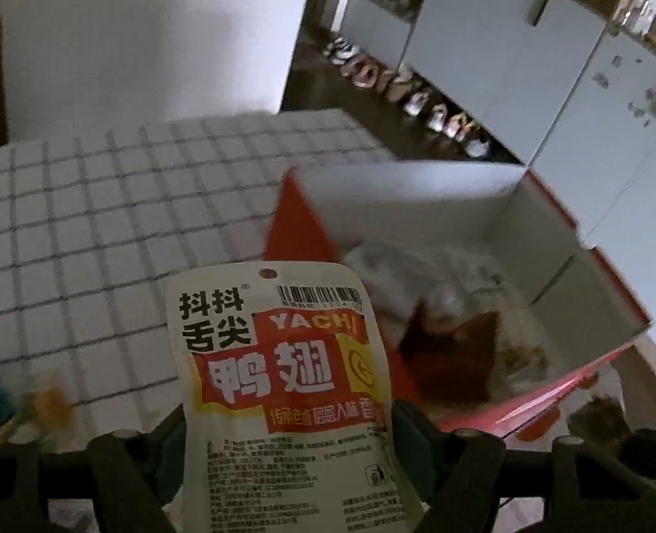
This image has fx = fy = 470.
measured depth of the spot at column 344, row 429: 14 cm.
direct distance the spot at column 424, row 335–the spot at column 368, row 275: 8 cm.
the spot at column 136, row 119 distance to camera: 116 cm.
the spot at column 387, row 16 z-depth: 246 cm.
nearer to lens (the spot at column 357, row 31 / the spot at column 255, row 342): The spot at column 255, row 342.
